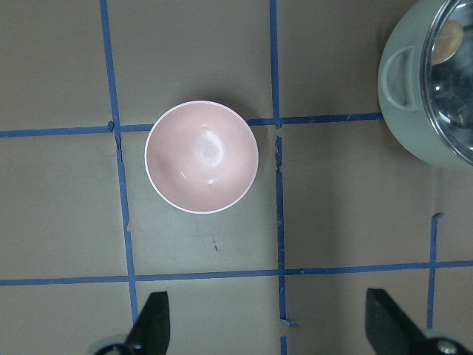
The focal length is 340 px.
> I'm curious how wide the bowl seen at (201, 149) is.
approximately 15.0 cm
